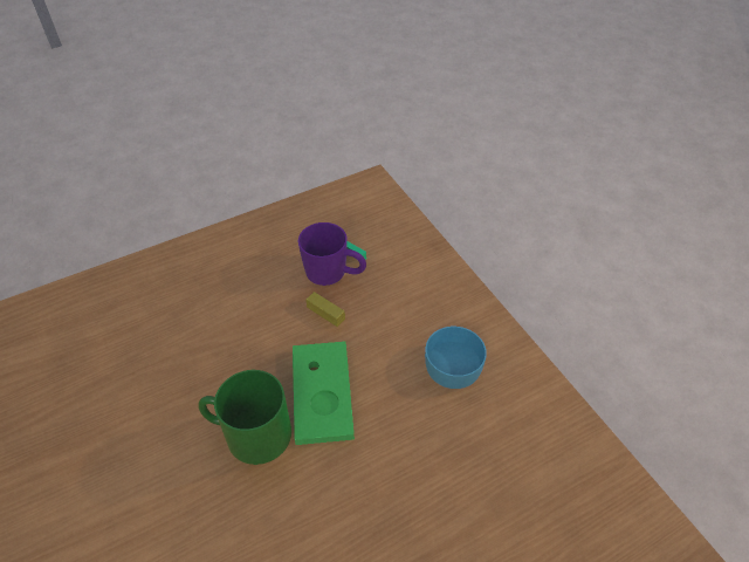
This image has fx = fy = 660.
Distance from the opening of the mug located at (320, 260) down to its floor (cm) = 6.6
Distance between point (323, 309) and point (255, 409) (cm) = 17.1
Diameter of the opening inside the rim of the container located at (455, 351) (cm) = 7.7
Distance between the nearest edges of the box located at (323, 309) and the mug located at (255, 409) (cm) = 15.1
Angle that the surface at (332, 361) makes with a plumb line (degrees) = 90
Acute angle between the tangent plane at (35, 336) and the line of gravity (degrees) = 90
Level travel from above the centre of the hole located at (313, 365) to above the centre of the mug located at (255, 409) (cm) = 11.3
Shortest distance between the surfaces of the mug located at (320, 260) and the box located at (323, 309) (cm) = 2.7
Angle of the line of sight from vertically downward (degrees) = 41
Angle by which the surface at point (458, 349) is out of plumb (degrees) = 88
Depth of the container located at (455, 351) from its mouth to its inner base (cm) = 3.1
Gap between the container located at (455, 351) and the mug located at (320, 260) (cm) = 15.0
